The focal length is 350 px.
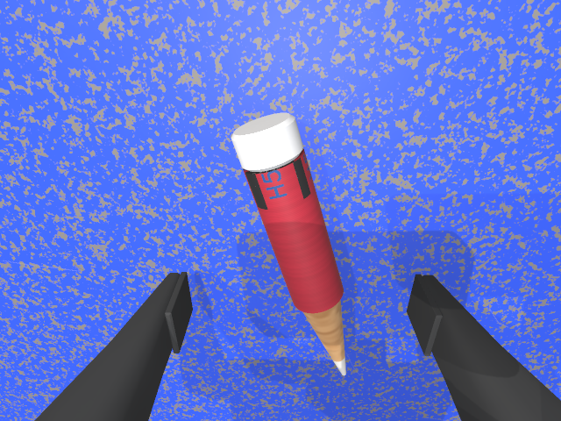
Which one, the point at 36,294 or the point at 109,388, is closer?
the point at 109,388

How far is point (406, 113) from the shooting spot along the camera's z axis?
8.8cm

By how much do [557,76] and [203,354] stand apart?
0.138 meters

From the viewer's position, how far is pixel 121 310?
12.6 centimetres

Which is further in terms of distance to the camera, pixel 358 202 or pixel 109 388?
pixel 358 202

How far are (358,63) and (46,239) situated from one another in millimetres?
107

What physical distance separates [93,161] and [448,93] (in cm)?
9.5

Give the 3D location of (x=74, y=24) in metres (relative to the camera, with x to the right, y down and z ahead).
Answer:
(-0.048, -0.043, 0.082)

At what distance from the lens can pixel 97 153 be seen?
9.7 cm

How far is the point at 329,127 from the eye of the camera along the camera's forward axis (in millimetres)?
91

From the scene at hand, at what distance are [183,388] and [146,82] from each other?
0.395ft

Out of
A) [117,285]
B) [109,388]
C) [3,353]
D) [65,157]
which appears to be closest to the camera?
[109,388]

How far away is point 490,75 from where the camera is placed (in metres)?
0.083

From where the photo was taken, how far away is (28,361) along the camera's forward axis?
0.142 metres

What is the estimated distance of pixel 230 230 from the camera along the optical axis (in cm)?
10.7

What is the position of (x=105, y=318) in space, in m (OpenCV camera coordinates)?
(-0.064, 0.040, 0.128)

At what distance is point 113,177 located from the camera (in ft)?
0.330

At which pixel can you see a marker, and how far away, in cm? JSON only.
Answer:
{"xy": [294, 223], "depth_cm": 8.7}
